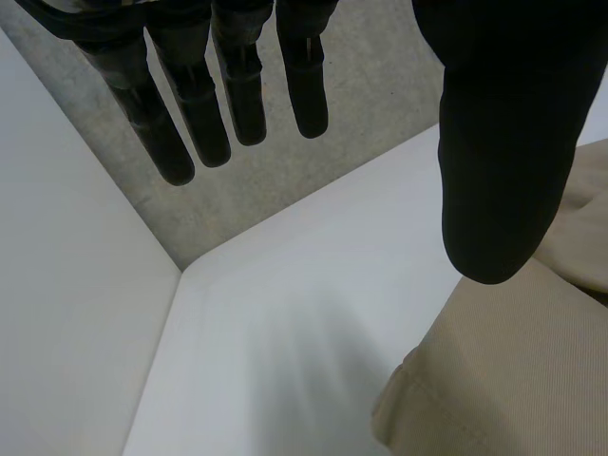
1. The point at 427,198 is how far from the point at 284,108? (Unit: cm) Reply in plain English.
Approximately 30.2 cm.
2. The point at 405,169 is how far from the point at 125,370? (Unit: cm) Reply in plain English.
Approximately 45.5 cm.
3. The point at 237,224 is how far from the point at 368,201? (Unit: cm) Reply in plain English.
Approximately 26.1 cm.
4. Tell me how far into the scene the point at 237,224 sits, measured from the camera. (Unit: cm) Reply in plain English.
Depth: 68.1 cm.
